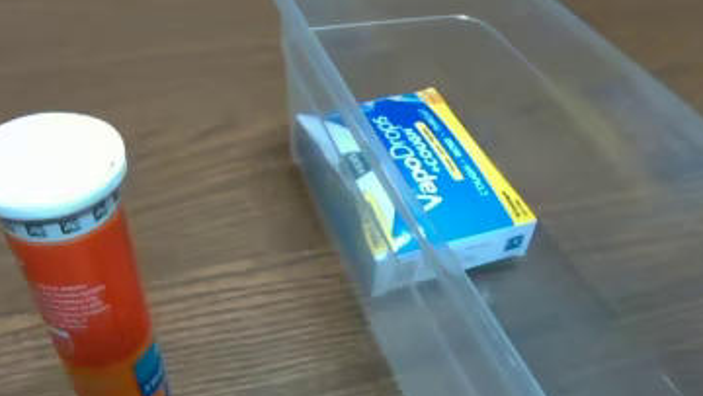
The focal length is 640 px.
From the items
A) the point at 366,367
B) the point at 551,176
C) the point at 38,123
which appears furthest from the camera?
the point at 551,176

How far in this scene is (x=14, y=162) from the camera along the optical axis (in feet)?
0.461

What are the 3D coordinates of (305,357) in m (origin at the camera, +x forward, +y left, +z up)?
(0.265, 0.019, -0.068)

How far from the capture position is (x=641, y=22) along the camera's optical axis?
0.542 meters

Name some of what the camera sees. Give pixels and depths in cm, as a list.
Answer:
- shared container [684,297]: 27.7 cm

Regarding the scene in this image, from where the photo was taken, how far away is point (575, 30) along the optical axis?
0.307 meters

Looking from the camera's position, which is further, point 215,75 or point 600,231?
point 215,75

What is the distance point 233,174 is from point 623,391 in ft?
0.741

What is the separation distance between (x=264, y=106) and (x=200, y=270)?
5.61 inches

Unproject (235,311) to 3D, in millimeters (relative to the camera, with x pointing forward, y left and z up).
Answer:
(283, 52, -51)

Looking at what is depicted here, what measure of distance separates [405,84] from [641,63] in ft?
0.729

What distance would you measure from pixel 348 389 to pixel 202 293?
0.273 feet

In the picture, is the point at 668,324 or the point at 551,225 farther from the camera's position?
the point at 551,225

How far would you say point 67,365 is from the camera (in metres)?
0.178

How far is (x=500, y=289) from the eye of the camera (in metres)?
0.300

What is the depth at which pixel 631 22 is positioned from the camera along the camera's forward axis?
0.541 metres

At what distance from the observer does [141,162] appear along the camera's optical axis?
359 millimetres

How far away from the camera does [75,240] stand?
14.2 centimetres
